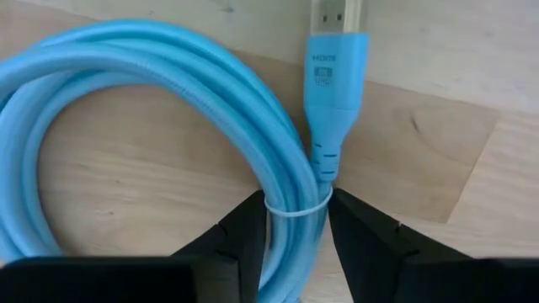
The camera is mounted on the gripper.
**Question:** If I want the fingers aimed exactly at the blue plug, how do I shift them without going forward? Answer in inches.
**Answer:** The offset is 0.3 inches right and 1.9 inches up.

